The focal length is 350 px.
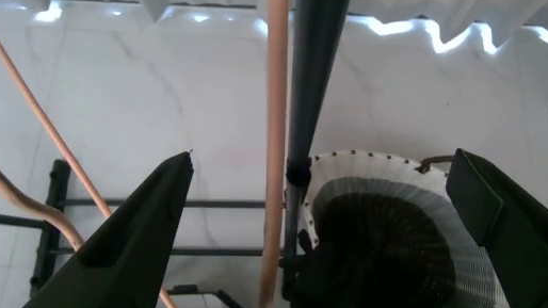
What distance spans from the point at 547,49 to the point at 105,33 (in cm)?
157.4

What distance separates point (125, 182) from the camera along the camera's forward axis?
3.618ft

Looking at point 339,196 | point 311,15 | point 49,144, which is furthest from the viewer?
point 49,144

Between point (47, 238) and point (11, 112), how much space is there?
1.483ft

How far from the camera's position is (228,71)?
3.940 feet

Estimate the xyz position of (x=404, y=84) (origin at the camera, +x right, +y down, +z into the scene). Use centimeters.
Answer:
(45.2, -23.8, 117.7)

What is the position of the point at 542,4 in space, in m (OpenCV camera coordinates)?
(0.800, -0.446, 0.989)

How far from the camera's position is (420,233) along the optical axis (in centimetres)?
90.7

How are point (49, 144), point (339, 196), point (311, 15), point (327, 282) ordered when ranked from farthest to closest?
point (49, 144)
point (339, 196)
point (327, 282)
point (311, 15)

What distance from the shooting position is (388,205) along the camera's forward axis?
3.023 feet

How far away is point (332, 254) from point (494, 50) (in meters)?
1.066

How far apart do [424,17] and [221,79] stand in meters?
0.754

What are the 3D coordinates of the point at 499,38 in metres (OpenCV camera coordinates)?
(0.791, -0.404, 1.171)

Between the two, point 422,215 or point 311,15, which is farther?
point 422,215

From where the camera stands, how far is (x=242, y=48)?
1224 mm

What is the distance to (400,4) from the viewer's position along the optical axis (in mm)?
1139

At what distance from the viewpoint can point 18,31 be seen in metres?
1.252

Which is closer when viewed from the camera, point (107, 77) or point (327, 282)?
point (327, 282)

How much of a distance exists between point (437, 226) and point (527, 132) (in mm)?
575

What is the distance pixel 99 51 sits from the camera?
122.9 centimetres

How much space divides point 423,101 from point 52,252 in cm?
125.4

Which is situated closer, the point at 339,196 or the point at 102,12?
the point at 339,196

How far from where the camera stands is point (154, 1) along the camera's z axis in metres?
1.190
